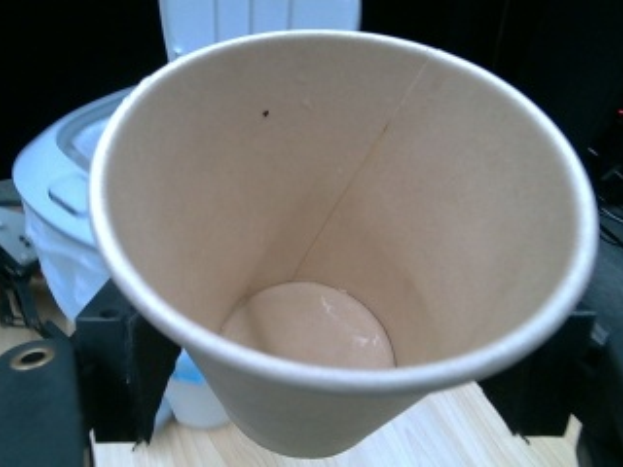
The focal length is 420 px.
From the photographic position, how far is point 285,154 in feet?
0.351

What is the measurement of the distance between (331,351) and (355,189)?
5.2 cm

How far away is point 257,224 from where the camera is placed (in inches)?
5.00

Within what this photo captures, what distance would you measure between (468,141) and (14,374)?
89 millimetres

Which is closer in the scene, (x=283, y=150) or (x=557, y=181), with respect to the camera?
(x=557, y=181)

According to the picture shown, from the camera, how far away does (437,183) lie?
0.096 m

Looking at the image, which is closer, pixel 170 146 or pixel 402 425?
pixel 170 146

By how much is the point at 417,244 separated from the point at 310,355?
51mm

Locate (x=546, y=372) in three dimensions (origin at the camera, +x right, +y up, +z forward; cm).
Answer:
(4.0, -2.4, 7.5)

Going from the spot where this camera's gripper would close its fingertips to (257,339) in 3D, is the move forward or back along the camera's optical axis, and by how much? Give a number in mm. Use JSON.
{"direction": "forward", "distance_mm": 27}

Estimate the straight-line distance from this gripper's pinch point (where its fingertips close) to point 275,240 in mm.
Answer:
30

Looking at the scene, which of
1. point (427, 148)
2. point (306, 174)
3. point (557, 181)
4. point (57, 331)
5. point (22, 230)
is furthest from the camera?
point (57, 331)

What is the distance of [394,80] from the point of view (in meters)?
0.091

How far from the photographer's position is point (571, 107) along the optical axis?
4.838 feet

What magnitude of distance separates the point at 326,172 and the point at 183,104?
0.048m

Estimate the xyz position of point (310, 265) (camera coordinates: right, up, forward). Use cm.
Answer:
(-0.1, -1.2, 15.9)

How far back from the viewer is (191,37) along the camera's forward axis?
1.058 feet

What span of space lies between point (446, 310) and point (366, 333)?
1.89 inches

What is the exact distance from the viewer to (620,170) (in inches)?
69.19

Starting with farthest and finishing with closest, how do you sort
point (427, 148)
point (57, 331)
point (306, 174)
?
1. point (57, 331)
2. point (306, 174)
3. point (427, 148)

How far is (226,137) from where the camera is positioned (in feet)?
0.299

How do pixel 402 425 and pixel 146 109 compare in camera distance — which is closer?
pixel 146 109

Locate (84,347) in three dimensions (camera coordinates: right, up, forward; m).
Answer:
(-0.037, -0.019, 0.067)

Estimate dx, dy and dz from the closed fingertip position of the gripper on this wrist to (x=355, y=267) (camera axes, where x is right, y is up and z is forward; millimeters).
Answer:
(15, -5, 35)

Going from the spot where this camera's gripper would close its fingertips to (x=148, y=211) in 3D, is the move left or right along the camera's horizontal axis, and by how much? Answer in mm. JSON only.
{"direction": "left", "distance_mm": 29}

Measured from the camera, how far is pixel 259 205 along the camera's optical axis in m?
0.120

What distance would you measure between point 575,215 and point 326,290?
106 mm
